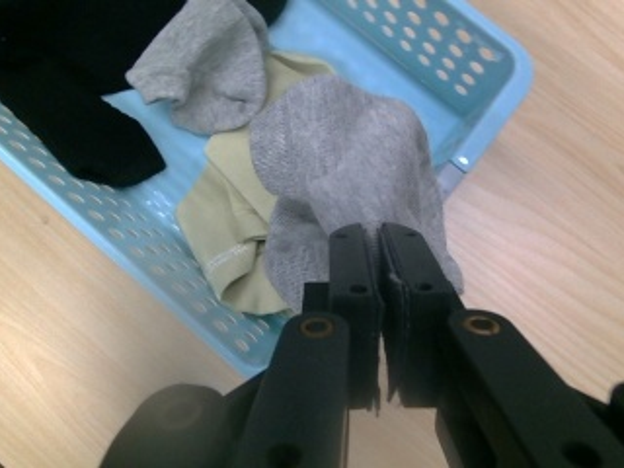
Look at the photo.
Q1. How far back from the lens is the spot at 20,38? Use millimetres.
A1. 287 mm

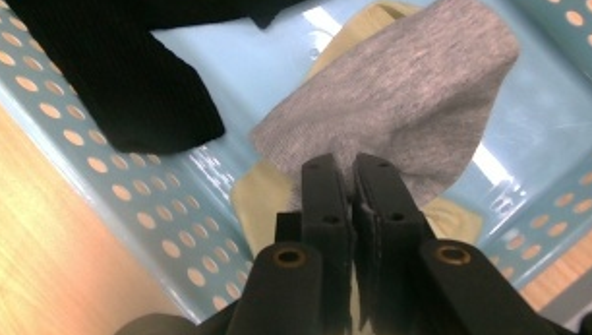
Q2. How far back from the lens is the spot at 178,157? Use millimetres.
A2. 234 mm

